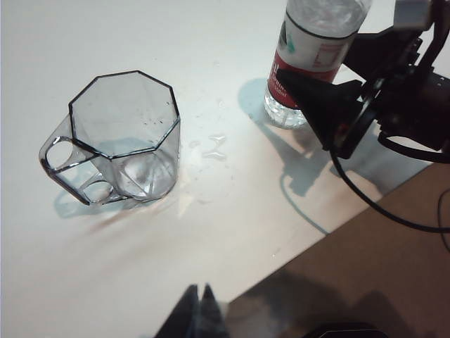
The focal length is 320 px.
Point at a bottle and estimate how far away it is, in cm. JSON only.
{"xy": [319, 28], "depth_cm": 25.0}
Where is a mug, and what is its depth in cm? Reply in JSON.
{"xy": [119, 129], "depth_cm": 31.0}
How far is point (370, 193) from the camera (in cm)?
33.7
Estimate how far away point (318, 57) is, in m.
0.270
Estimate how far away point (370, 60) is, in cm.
30.6
